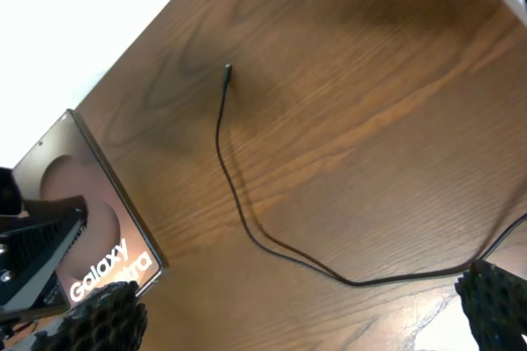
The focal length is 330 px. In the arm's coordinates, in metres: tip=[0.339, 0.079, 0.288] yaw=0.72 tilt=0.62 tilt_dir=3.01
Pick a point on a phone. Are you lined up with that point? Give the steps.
Phone: pixel (63, 170)
Going straight down, the gripper lands at: (402, 217)
Gap right in the image ≈ -0.227 m
Gap up in the image ≈ 0.045 m
Image right, in the arm's axes = (cos(yaw), sin(yaw)) = (cos(0.72), sin(0.72)) = (0.752, 0.659)
Image up, in the arm's axes = (-sin(yaw), cos(yaw)) = (-0.659, 0.752)
Move = gap right × image right + gap up × image up = -0.227 × (0.752, 0.659) + 0.045 × (-0.659, 0.752) = (-0.200, -0.116) m
Goal = tip + move = (0.339, 0.079) + (-0.200, -0.116) = (0.139, -0.037) m
Length of the move = √((-0.200)² + (-0.116)²) = 0.231 m
Lined up (within 0.02 m)? 0.231 ≥ 0.02, so no
